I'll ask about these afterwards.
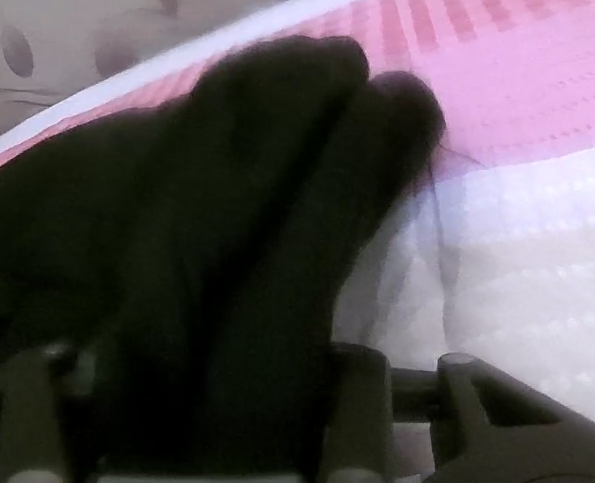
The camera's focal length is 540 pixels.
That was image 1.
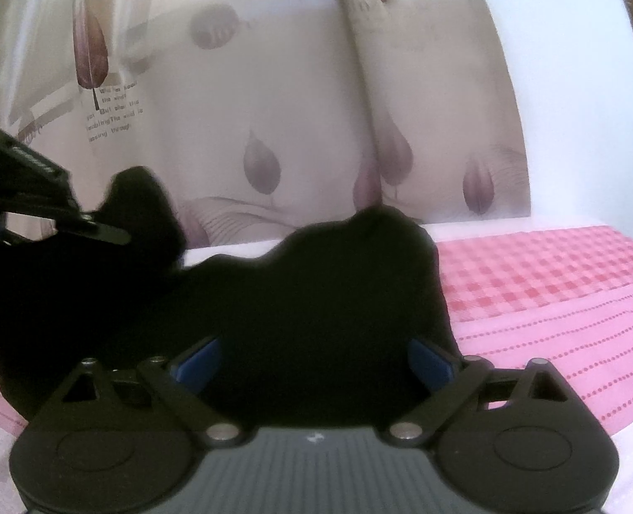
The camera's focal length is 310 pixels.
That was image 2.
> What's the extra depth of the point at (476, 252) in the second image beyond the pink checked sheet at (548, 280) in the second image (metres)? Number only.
0.083
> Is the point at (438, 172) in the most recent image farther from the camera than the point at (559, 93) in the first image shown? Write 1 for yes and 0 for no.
1
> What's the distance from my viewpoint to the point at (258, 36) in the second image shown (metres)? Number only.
0.337
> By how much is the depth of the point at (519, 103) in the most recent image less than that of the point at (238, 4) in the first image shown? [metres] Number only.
0.194
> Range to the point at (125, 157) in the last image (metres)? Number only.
0.396
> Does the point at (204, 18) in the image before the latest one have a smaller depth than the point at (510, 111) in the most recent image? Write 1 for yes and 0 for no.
0
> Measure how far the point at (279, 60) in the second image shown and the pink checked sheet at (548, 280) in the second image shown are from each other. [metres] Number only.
0.410
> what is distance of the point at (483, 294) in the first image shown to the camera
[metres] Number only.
0.161
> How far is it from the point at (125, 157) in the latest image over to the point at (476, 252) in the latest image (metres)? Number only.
0.504
